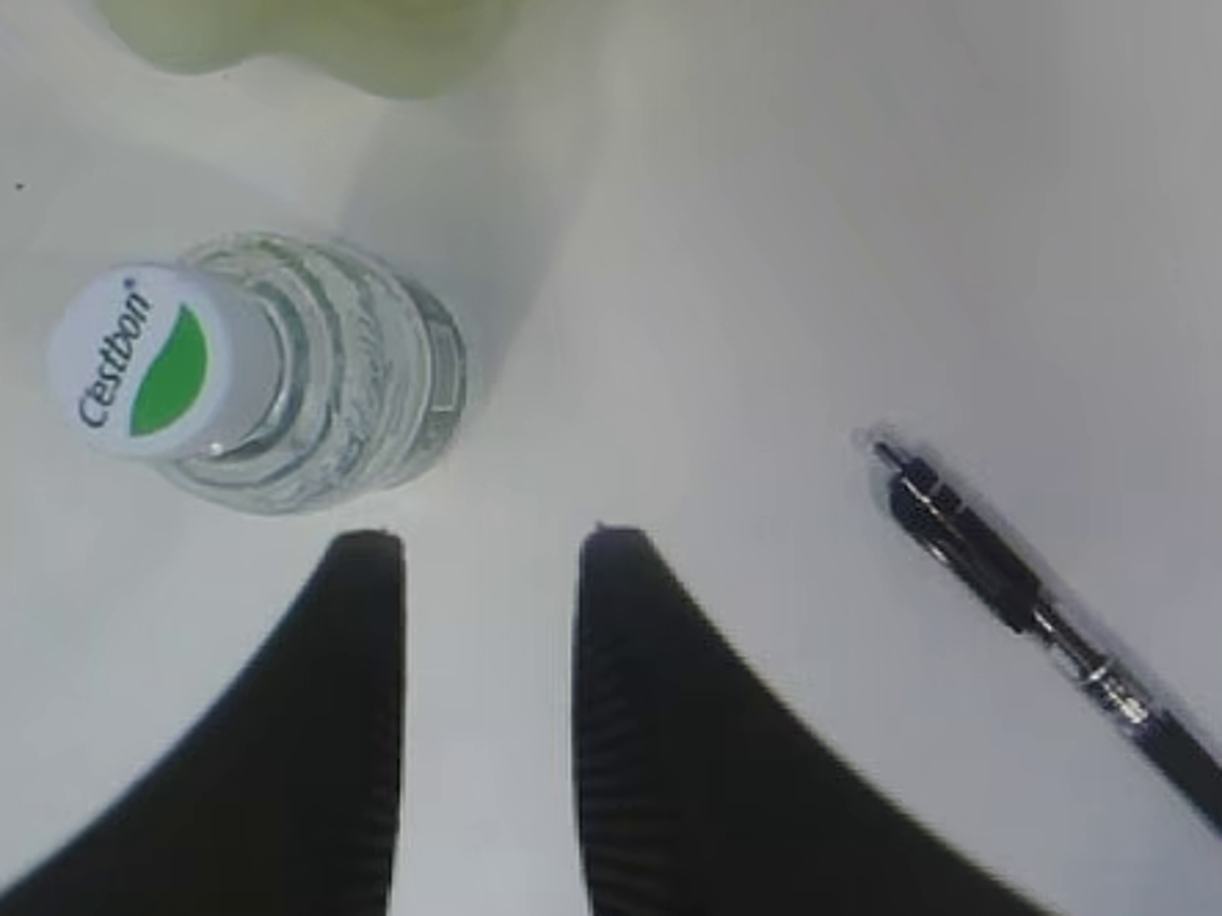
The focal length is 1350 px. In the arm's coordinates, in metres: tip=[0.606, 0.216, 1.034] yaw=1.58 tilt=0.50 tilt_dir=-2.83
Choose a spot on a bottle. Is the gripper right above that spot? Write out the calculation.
Bottle: at (274, 371)
Spot straight below the gripper: (625, 493)
Error right in the picture ≈ -0.051 m
Error up in the picture ≈ 0.027 m
Picture right, in the arm's axes = (cos(yaw), sin(yaw)) = (cos(1.58), sin(1.58)) = (-0.009, 1.000)
Picture up, in the arm's axes = (-sin(yaw), cos(yaw)) = (-1.000, -0.009)
Move = error right × picture right + error up × picture up = -0.051 × (-0.009, 1.000) + 0.027 × (-1.000, -0.009) = (-0.027, -0.051) m
New position = tip + move = (0.606, 0.216) + (-0.027, -0.051) = (0.579, 0.165) m
Length of the move = √((-0.027)² + (-0.051)²) = 0.058 m
Lined up (within 0.02 m)? 0.058 ≥ 0.02, so no
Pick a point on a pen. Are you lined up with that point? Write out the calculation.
Pen: at (936, 517)
Spot straight below the gripper: (625, 493)
Error right in the picture ≈ 0.080 m
Error up in the picture ≈ -0.004 m
Picture right, in the arm's axes = (cos(yaw), sin(yaw)) = (cos(1.58), sin(1.58)) = (-0.009, 1.000)
Picture up, in the arm's axes = (-sin(yaw), cos(yaw)) = (-1.000, -0.009)
Move = error right × picture right + error up × picture up = 0.080 × (-0.009, 1.000) + (-0.004) × (-1.000, -0.009) = (0.003, 0.080) m
New position = tip + move = (0.606, 0.216) + (0.003, 0.080) = (0.609, 0.296) m
Length of the move = √(0.003² + 0.080²) = 0.080 m
Lined up (within 0.02 m)? 0.080 ≥ 0.02, so no
